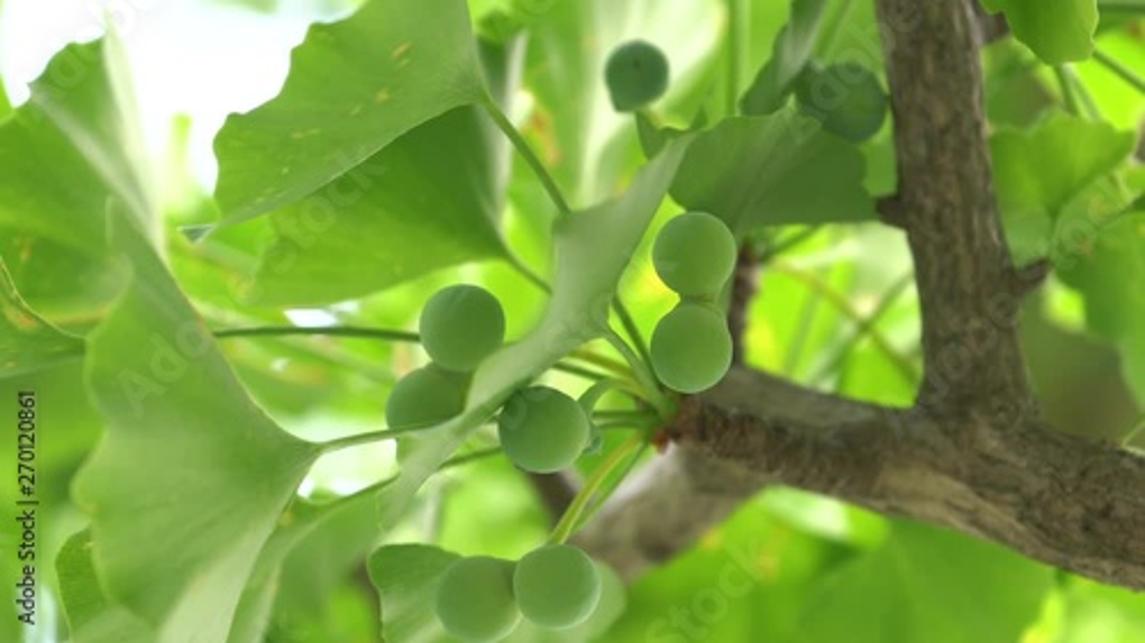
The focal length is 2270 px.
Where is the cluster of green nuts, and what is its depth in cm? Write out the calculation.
Location: (454, 367)
Edge pixels: (420, 328), (573, 461)
Span in pixels = √((573 - 420)² + (461 - 328)²) = 203 px
Real span ≈ 4.4 cm
Depth = focal length · real span / span in pixels = 2270 · 4.4 / 203 = 49.2 cm
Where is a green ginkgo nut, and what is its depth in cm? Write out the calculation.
Location: (692, 348)
Edge pixels: (683, 392), (699, 305)
Span in pixels = √((699 - 683)² + (392 - 305)²) = 88 px
Real span ≈ 1.8 cm
Depth = focal length · real span / span in pixels = 2270 · 1.8 / 88 = 46.4 cm
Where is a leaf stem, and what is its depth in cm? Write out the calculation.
Location: (525, 154)
Edge pixels: (484, 97), (569, 213)
Span in pixels = √((569 - 484)² + (213 - 97)²) = 144 px
Real span ≈ 3.3 cm
Depth = focal length · real span / span in pixels = 2270 · 3.3 / 144 = 52.0 cm
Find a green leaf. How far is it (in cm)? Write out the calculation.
Location: (177, 458)
Edge pixels: (131, 225), (204, 637)
Span in pixels = √((204 - 131)² + (637 - 225)²) = 418 px
Real span ≈ 7.9 cm
Depth = focal length · real span / span in pixels = 2270 · 7.9 / 418 = 42.9 cm
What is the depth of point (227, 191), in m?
0.479
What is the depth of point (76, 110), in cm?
52.6
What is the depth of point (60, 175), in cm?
53.0
